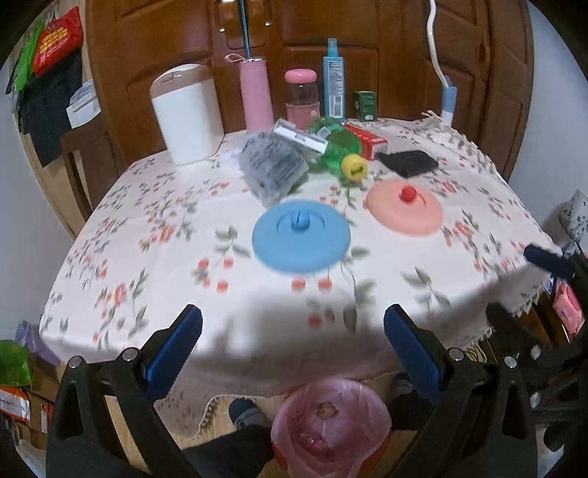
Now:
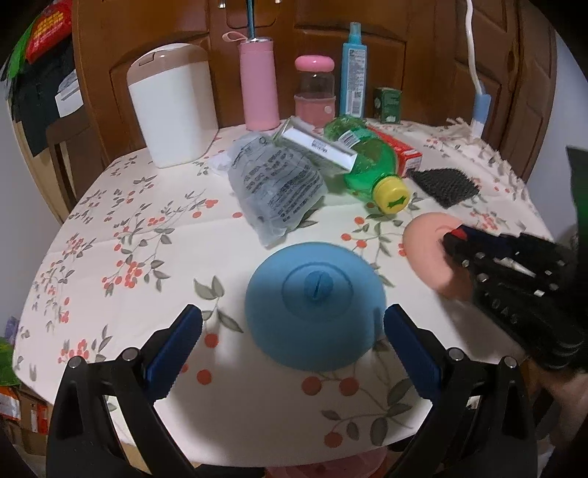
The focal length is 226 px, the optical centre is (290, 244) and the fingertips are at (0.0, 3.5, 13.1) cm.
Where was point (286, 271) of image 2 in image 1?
[279, 215]
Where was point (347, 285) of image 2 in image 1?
[321, 220]
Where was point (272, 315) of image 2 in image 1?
[270, 240]
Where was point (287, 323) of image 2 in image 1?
[280, 243]
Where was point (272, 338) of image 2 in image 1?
[270, 254]
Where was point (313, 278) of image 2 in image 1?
[295, 214]
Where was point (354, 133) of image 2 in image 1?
[327, 128]
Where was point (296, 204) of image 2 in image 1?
[286, 175]
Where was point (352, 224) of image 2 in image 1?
[328, 191]
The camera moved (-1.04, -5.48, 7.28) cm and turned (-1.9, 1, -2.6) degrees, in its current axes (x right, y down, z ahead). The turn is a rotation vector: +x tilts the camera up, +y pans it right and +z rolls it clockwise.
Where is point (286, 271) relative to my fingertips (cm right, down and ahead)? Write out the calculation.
Same point in image 1: (279, 215)
Lens distortion: small
Corrected for the turn = (279, 215) rotated by (1.9, -1, 2.6) degrees = (276, 207)
Disparity in y = 207 − 271 = -64 px
Pixels from centre = 207 − 244 = -37 px
Depth = (focal length × move down − pixels from centre × move ahead) ÷ disparity = (226 × (-5.48) − (-37) × 7.28) ÷ (-64) = (-1238.48 − (-269.36)) ÷ (-64) = -969.12 ÷ (-64) = 15.1 cm
Right of the camera = (x − centre x) × depth ÷ focal length = (286 − 290) × 15.1 ÷ 226 = -0.3 cm
Down from the camera = (y − centre y) × depth ÷ focal length = (271 − 244) × 15.1 ÷ 226 = 1.8 cm
Offset = (right, down, depth) − fingertips = (-0.3, 1.8, 15.1) − (0.0, 3.5, 13.1) = (-0.3, -1.7, 2.0) cm
If I closed now, would that point be between the fingertips? no
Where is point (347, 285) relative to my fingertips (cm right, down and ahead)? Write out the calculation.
Same point in image 1: (321, 220)
Lens distortion: small
Corrected for the turn = (321, 220) rotated by (1.9, -1, 2.6) degrees = (318, 214)
Disparity in y = 214 − 285 = -71 px
Pixels from centre = 214 − 244 = -30 px
Depth = (focal length × move down − pixels from centre × move ahead) ÷ disparity = (226 × (-5.48) − (-30) × 7.28) ÷ (-71) = (-1238.48 − (-218.4)) ÷ (-71) = -1020.08 ÷ (-71) = 14.4 cm
Right of the camera ≈ 3.8 cm
Down from the camera ≈ 2.7 cm
Offset = (right, down, depth) − fingertips = (3.8, 2.7, 14.4) − (0.0, 3.5, 13.1) = (3.8, -0.8, 1.3) cm
If I closed now, would that point be between the fingertips? maybe
